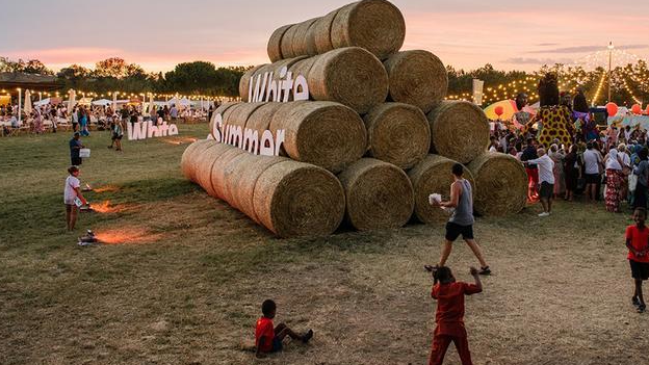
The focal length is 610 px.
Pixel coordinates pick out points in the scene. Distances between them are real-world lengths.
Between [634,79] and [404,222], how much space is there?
6460cm

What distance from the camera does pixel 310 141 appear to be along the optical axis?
1204 cm

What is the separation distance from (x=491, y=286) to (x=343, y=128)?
16.1 ft

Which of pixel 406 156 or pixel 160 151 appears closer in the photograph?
pixel 406 156

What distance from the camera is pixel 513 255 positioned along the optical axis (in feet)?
34.5

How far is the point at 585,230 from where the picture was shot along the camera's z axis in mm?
12321

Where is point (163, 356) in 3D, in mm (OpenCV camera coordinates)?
(-1693, 1834, 6655)

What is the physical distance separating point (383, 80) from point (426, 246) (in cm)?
404

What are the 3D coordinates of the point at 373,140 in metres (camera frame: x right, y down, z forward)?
(1.04, -0.87, 12.60)

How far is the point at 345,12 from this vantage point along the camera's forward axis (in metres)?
13.6

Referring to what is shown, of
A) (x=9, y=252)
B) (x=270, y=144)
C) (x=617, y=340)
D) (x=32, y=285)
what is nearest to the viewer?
(x=617, y=340)

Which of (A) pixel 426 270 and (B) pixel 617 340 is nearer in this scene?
(B) pixel 617 340

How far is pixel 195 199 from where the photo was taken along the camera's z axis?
16305 mm

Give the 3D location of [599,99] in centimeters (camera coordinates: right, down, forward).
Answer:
(3558, -1074, 7591)

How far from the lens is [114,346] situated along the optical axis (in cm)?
696

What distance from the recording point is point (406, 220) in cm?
1243

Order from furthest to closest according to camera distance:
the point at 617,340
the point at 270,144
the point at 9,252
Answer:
the point at 270,144 > the point at 9,252 > the point at 617,340

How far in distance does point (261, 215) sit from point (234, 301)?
343 cm

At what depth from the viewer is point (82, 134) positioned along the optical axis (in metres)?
36.0

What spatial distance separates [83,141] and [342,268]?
91.4 ft

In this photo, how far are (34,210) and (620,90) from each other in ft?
245

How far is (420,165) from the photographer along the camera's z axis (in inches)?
509

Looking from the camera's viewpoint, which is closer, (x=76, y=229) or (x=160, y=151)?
(x=76, y=229)
